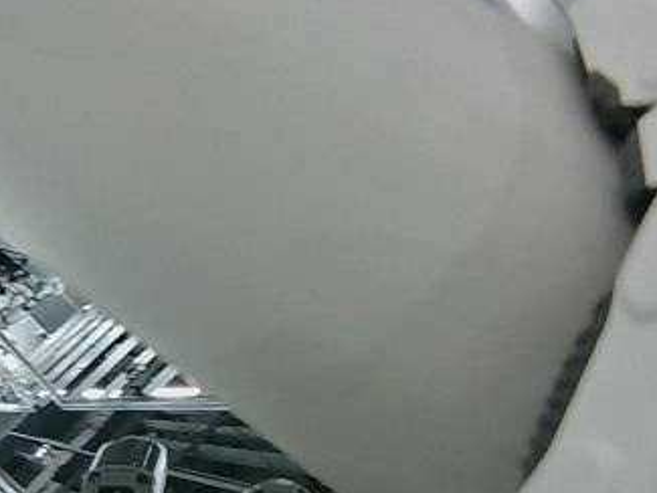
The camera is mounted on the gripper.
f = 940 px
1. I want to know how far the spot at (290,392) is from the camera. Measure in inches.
5.2 in
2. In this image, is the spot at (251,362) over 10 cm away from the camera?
yes
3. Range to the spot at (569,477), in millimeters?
89 mm
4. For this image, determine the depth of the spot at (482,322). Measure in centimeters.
12.3 cm
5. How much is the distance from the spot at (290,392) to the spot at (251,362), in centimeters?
0.7 cm
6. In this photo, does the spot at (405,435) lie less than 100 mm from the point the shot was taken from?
no
